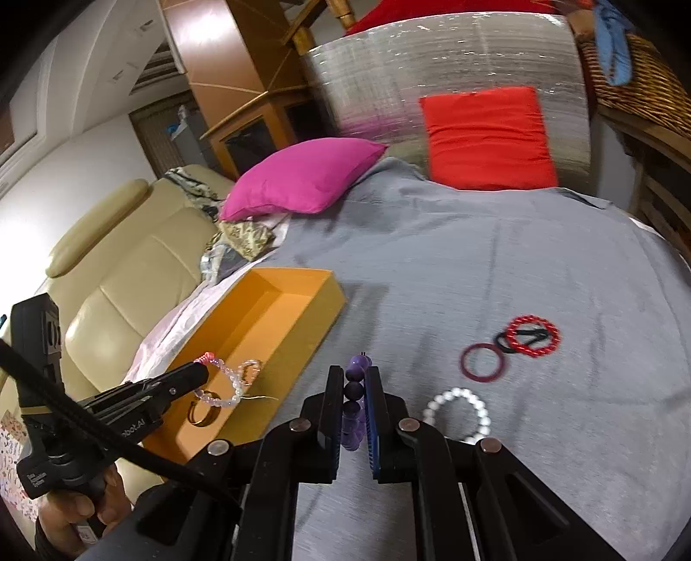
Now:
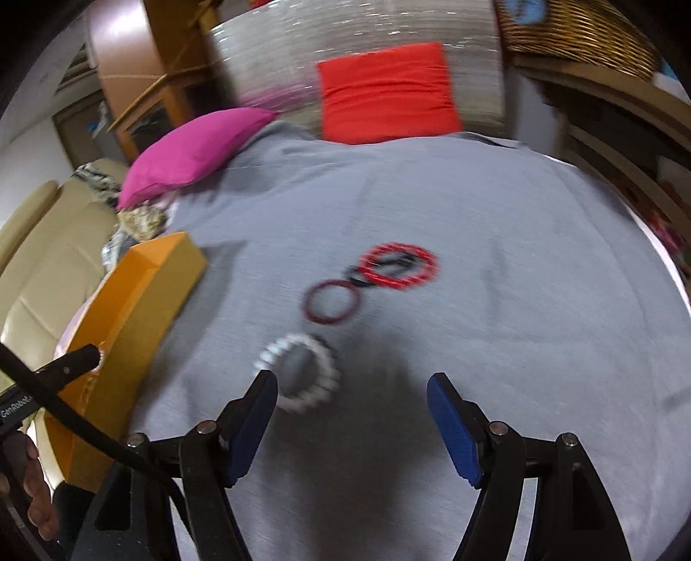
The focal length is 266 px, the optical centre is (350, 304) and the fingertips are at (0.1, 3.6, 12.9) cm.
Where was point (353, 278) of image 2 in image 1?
[499, 343]
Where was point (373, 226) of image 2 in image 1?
[506, 293]
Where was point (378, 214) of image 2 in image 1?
[508, 280]
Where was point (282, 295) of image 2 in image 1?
[435, 349]
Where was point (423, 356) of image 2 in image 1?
[550, 413]
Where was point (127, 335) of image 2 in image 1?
[273, 368]
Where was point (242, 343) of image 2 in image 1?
[403, 390]
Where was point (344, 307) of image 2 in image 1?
[493, 368]
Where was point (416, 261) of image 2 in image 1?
[545, 333]
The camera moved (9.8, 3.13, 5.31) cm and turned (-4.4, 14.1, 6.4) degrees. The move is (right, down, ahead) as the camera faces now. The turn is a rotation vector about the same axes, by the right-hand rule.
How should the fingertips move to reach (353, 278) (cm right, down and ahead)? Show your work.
In image 1: (499, 343)
Lens distortion: too large to triangulate
Depth: about 24.7 cm
Right of the camera = (x - centre x) * depth / focal length = (353 - 350) * 24.7 / 266 = 0.3 cm
Down from the camera = (y - centre y) * depth / focal length = (278 - 304) * 24.7 / 266 = -2.4 cm
Offset = (right, down, depth) - fingertips = (0.3, -2.4, 24.7) - (0.1, 3.6, 12.9) = (0.2, -6.0, 11.8) cm
Would the fingertips close on that exact spot? no
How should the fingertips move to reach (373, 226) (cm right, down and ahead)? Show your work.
In image 1: (506, 293)
Lens distortion: too large to triangulate
Depth: about 30.2 cm
Right of the camera: about 2.7 cm
Down from the camera: about -9.1 cm
Offset = (right, down, depth) - fingertips = (2.7, -9.1, 30.2) - (0.1, 3.6, 12.9) = (2.6, -12.7, 17.3) cm
Would the fingertips close on that exact spot? no
